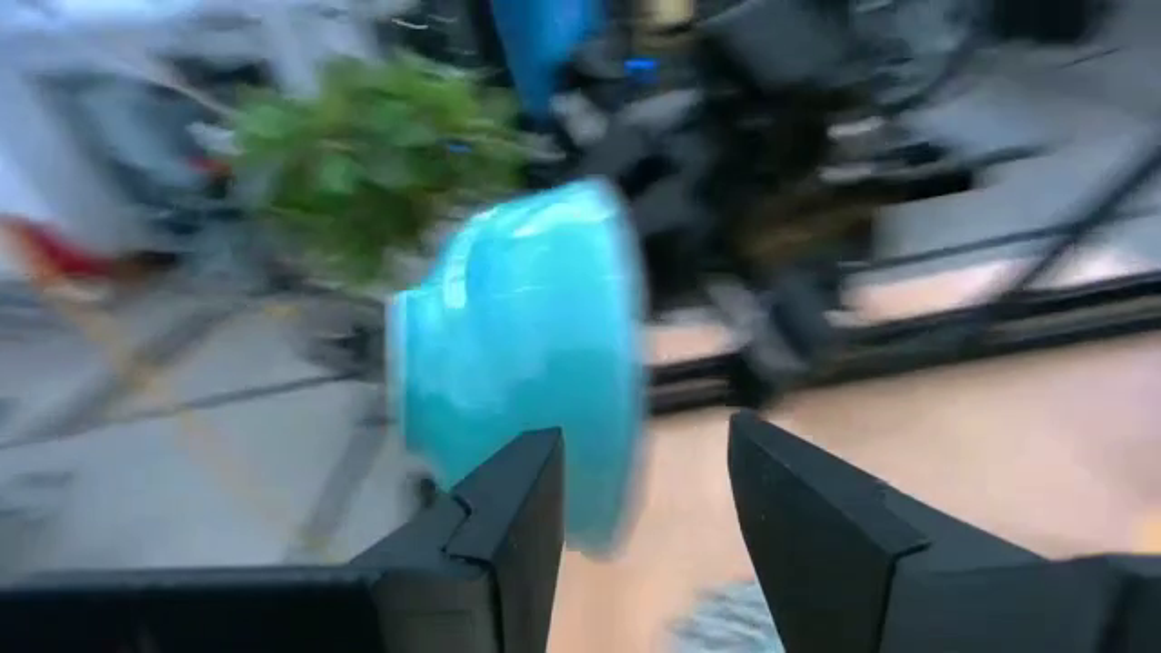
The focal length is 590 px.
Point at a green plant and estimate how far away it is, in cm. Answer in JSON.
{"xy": [392, 151], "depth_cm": 38.0}
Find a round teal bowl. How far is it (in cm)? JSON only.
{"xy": [557, 365], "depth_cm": 13.9}
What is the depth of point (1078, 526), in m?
0.404
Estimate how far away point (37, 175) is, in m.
4.077
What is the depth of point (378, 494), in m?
2.046
